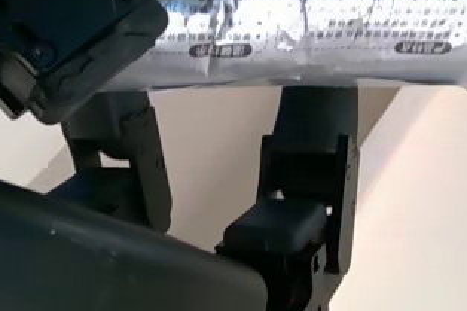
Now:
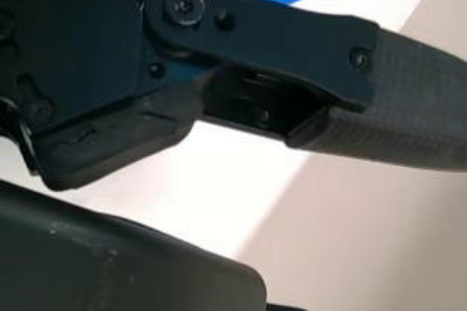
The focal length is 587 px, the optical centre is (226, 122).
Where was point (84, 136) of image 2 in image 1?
on the gripper
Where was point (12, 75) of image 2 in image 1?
on the gripper
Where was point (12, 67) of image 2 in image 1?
on the gripper
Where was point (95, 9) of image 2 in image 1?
on the gripper
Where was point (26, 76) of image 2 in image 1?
on the gripper
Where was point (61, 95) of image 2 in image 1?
on the gripper
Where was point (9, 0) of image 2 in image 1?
on the gripper
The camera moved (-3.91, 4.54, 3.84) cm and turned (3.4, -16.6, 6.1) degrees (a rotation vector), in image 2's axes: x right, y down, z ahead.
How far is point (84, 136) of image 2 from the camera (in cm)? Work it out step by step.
Same point in image 1: it moves with the camera, so can't triangulate
Depth by eye ≈ 8.1 cm
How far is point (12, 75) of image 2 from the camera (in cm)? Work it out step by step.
Same point in image 1: it moves with the camera, so can't triangulate
Depth by eye ≈ 7.7 cm
